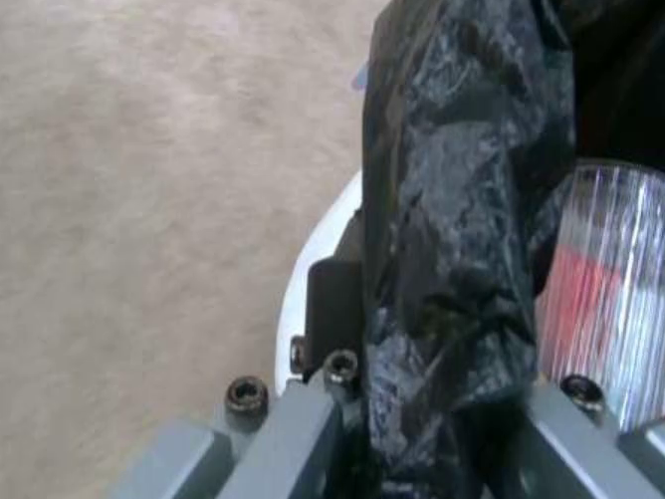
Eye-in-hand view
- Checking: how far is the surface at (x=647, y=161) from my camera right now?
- 161 millimeters or so.
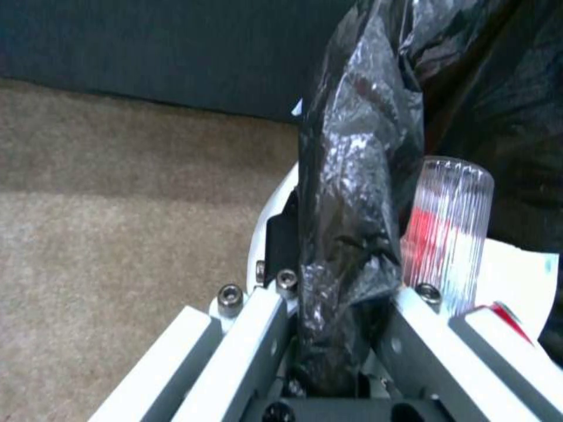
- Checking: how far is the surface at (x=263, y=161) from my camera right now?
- 519 millimeters or so.
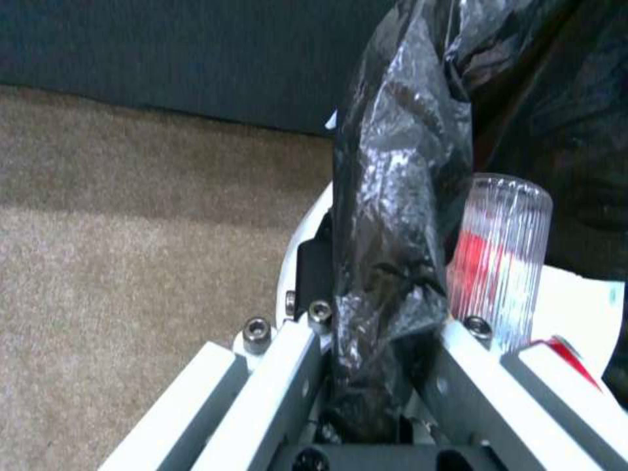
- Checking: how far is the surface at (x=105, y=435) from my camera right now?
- 342 millimeters or so.
